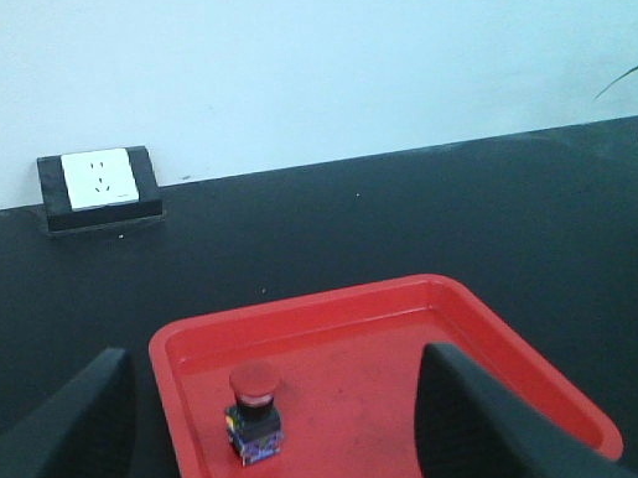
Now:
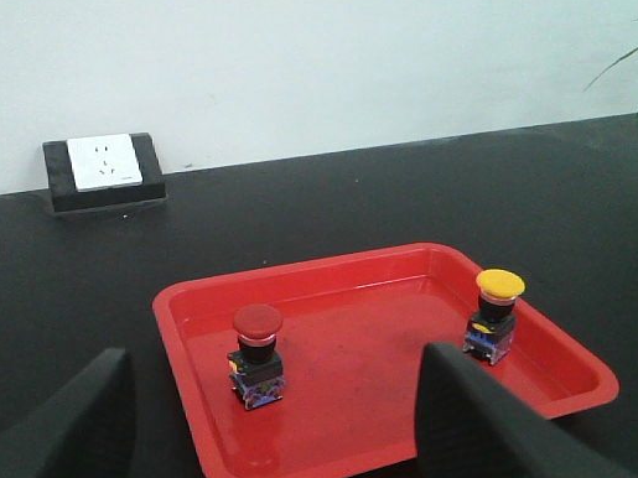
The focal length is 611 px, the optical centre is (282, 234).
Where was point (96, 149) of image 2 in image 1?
[91, 165]
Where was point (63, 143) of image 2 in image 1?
[57, 158]
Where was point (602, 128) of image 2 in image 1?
[609, 132]
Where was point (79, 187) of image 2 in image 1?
[75, 206]
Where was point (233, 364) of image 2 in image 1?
[230, 420]
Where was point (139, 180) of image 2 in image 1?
[135, 197]
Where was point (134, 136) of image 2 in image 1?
[130, 150]
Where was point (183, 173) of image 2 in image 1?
[181, 186]
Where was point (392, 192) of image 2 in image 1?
[393, 208]
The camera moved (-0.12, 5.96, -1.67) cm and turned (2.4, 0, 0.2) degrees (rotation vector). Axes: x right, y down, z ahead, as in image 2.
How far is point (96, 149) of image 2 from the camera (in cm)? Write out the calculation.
In image 1: (91, 165)
Lens distortion: small
With the camera's turn undone = (91, 165) rotated by (-2.4, 0, -0.2) degrees = (92, 191)
Shift in y = 191 − 149 = 42 px
Pixels from centre = 191 − 234 = -43 px
Depth = (focal length × move down − pixels from centre × move ahead) / shift = (611 × 5.96 − (-43) × (-1.67)) / 42 = (3641.56 − 71.81) / 42 = 3569.75 / 42 = 85.0 cm
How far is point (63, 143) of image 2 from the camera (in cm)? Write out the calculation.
In image 1: (57, 158)
Lens distortion: small
With the camera's turn undone = (57, 158) rotated by (-2.4, 0, -0.2) degrees = (58, 185)
Shift in y = 185 − 143 = 42 px
Pixels from centre = 185 − 234 = -49 px
Depth = (focal length × move down − pixels from centre × move ahead) / shift = (611 × 5.96 − (-49) × (-1.67)) / 42 = (3641.56 − 81.83) / 42 = 3559.73 / 42 = 84.8 cm
